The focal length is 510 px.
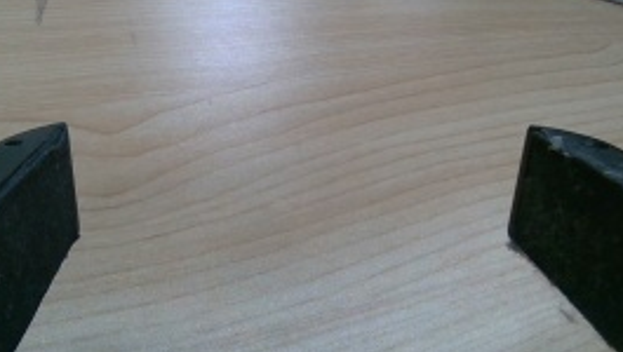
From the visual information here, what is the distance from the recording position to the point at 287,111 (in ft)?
0.586

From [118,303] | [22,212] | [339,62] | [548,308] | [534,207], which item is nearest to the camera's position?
[22,212]

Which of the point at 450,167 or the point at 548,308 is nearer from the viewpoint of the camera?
the point at 548,308

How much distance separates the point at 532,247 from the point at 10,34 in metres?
0.186

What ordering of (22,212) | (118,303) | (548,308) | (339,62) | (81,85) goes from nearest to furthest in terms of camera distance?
(22,212) < (118,303) < (548,308) < (81,85) < (339,62)

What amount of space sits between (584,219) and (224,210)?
0.090 meters

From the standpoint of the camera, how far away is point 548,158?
9.5 centimetres

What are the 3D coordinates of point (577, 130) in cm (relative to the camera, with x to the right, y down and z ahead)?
(9.6, -1.7, 20.1)

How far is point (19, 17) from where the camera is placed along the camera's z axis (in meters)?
0.186

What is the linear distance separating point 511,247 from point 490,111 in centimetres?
6.1

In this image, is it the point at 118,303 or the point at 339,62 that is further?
the point at 339,62

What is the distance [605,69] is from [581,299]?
0.173 metres

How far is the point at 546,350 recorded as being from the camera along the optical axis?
139 millimetres

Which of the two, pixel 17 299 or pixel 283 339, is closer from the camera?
pixel 17 299

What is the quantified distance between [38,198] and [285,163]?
0.303 ft

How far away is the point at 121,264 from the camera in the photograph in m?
0.130

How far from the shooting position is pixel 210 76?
18.3cm

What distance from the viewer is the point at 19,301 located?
0.245ft

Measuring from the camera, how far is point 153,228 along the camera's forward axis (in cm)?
13.9

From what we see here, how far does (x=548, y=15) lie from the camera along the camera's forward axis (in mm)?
254

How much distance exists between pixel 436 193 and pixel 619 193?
8.6 centimetres

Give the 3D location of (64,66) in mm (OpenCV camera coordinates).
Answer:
(-89, -39, 172)

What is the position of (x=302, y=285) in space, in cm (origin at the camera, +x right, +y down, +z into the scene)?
(-0.3, 2.9, 13.7)
